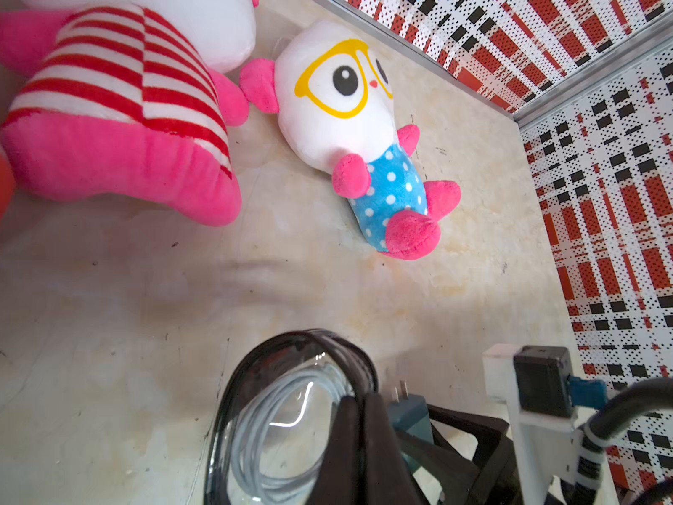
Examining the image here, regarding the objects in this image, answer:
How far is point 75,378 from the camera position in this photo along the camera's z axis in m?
0.164

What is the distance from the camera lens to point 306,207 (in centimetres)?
26.3

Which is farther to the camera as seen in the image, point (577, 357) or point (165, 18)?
point (577, 357)

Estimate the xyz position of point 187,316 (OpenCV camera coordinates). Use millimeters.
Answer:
(-97, 40, 196)

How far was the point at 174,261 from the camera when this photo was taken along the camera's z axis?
200 mm

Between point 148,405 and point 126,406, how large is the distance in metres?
0.010

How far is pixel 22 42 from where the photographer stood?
153 millimetres

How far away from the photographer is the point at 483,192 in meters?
0.446

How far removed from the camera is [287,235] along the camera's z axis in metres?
0.246

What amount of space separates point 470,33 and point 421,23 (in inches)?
3.60

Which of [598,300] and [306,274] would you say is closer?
[306,274]

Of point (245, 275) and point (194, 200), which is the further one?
point (245, 275)

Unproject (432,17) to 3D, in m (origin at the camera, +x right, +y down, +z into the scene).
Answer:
(0.155, -0.354, 0.443)

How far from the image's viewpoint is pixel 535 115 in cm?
62.1

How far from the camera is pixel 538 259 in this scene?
0.498 meters

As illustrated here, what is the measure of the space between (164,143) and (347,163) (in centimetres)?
11.1

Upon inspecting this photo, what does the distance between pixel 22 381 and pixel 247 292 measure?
11.4 centimetres
